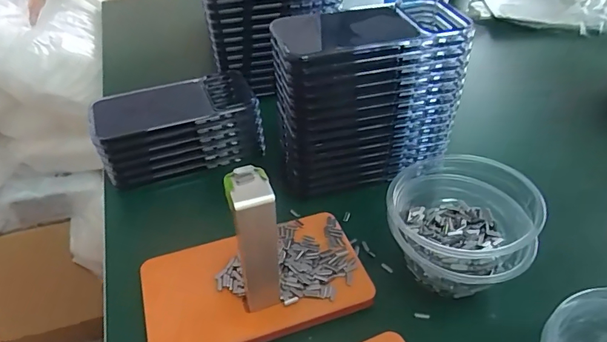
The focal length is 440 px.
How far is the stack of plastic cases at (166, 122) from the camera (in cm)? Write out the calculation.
Edge pixels: (94, 144), (259, 109)
Real size ~ 18.4 cm
Size in the image = sqrt((259 - 94)**2 + (144 - 109)**2) = 169 px
Distance from the camera = focal length * real size / size in the image = 440 * 18.4 / 169 = 47.9 cm
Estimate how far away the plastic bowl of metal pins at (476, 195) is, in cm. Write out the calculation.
Edge pixels: (386, 217), (546, 217)
Real size ~ 13.1 cm
Size in the image = 546 - 386 = 160 px
Distance from the camera = focal length * real size / size in the image = 440 * 13.1 / 160 = 36.0 cm
